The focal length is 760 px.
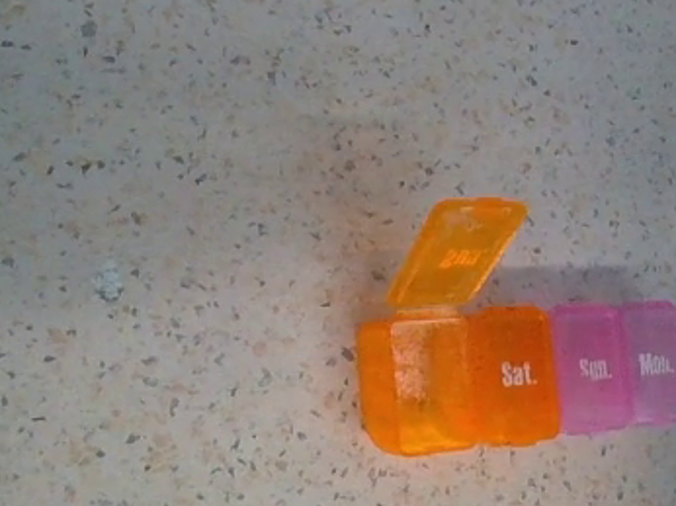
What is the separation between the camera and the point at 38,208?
0.194 metres

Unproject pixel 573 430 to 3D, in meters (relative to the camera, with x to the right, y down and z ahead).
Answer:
(0.070, 0.054, 0.231)

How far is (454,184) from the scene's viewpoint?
255mm

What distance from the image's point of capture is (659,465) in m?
0.274

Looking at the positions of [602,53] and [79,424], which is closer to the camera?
[79,424]

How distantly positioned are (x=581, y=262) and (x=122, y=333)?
163 millimetres

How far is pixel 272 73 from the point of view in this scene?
0.232m

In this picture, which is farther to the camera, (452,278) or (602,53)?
(602,53)

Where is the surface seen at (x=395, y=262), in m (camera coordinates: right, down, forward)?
(0.018, 0.003, 0.240)

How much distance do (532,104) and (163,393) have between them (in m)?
0.165

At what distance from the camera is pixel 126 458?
0.194m

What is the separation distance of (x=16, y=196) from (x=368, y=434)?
119 millimetres

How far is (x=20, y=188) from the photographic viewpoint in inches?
7.61

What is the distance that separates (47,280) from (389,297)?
3.55 inches

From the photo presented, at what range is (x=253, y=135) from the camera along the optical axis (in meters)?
0.225

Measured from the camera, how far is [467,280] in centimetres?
21.0

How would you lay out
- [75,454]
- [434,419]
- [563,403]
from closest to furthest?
[75,454], [434,419], [563,403]
